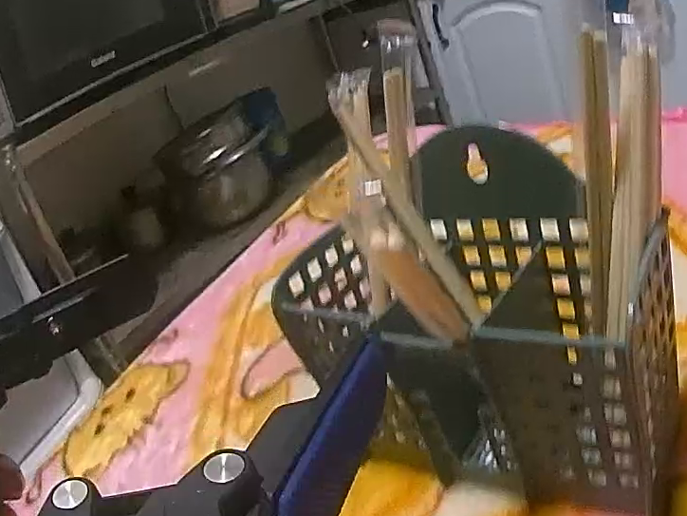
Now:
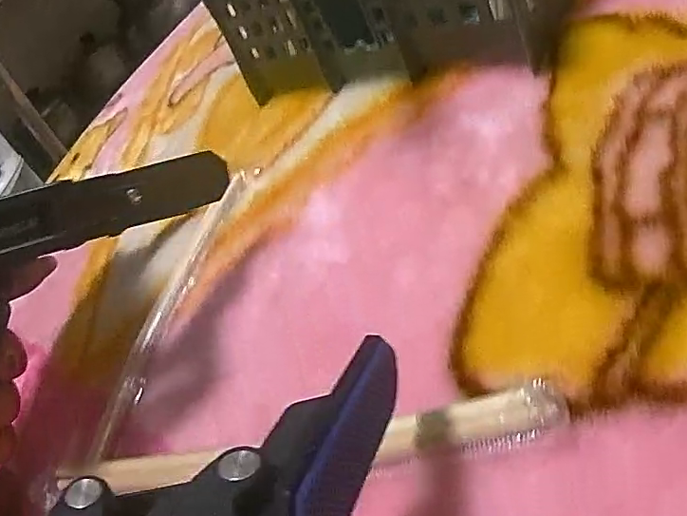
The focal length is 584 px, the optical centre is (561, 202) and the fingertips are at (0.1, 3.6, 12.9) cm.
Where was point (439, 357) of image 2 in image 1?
out of view
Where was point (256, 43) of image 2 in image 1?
[366, 427]
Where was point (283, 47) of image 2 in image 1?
[392, 434]
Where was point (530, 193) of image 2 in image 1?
out of view
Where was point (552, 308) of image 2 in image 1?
out of view
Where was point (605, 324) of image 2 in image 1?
out of view
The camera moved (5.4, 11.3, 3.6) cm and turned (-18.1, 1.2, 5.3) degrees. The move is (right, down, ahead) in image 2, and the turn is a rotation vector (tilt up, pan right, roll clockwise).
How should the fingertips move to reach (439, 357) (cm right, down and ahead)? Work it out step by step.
Match in image 1: out of view, so can't triangulate
Estimated depth ~ 14.7 cm
Right of the camera ~ -3.2 cm
Down from the camera ~ 4.1 cm
From the fingertips = (right, down, depth) - fingertips = (-3.2, 4.1, 14.7) - (0.1, 3.6, 12.9) = (-3.3, 0.5, 1.8) cm
Would the fingertips close on that exact spot? no
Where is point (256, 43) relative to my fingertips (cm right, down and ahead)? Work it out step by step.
Match in image 1: (366, 427)
Lens distortion: too large to triangulate
Estimated depth ~ 26.0 cm
Right of the camera ~ -15.5 cm
Down from the camera ~ -8.1 cm
From the fingertips = (right, down, depth) - fingertips = (-15.5, -8.1, 26.0) - (0.1, 3.6, 12.9) = (-15.6, -11.7, 13.1) cm
Would the fingertips close on that exact spot? no
